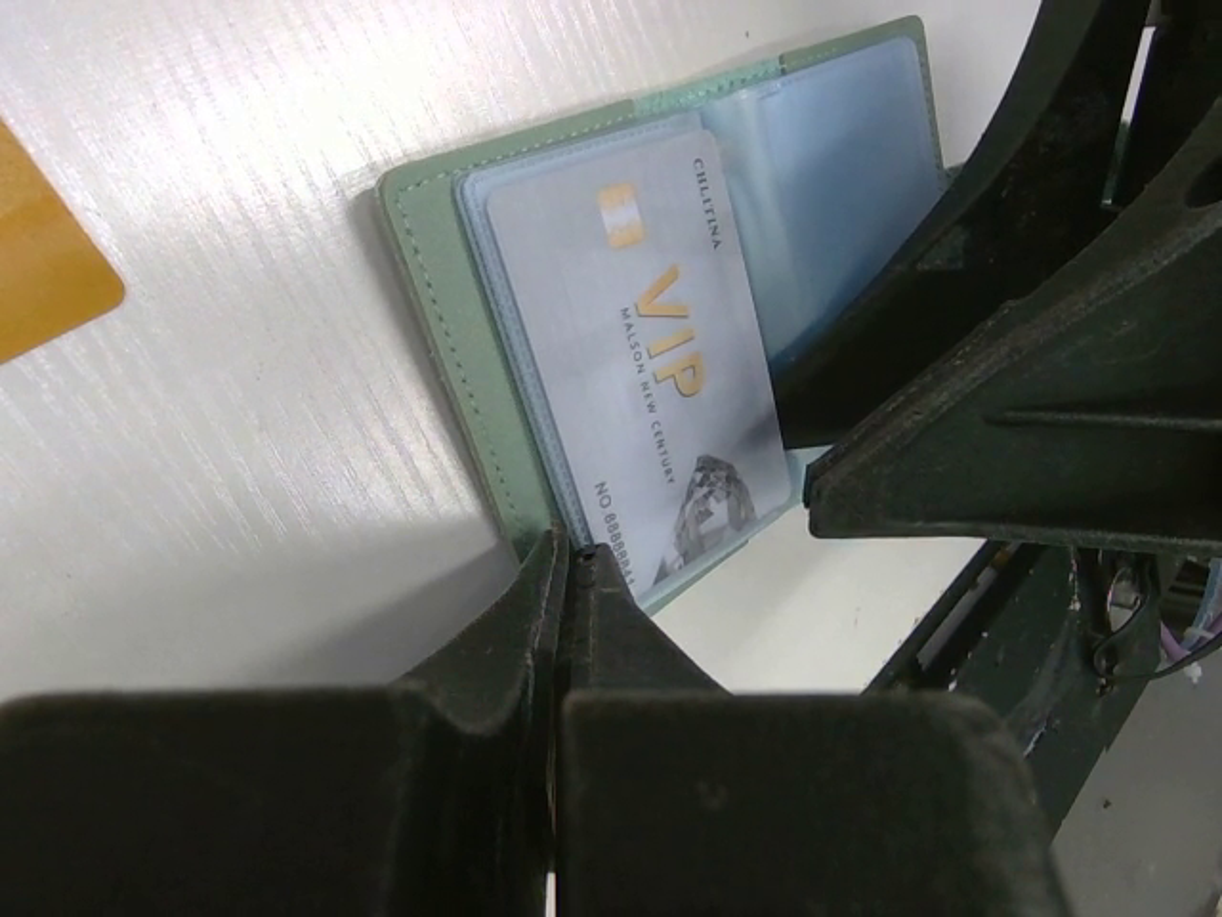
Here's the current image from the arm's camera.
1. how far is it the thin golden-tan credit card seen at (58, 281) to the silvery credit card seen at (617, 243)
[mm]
90 mm
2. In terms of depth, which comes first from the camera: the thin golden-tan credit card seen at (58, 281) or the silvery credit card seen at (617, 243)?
the thin golden-tan credit card
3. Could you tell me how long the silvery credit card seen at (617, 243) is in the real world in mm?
85 mm
